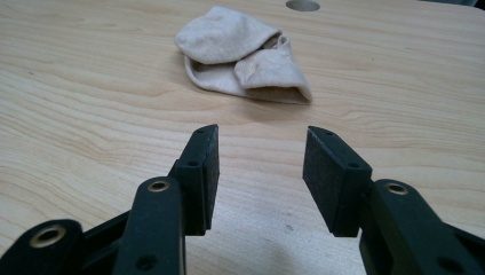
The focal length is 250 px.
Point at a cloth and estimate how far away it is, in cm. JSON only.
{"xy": [236, 49], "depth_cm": 21.4}
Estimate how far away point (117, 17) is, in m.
0.320
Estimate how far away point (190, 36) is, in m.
0.211
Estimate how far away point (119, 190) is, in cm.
14.8
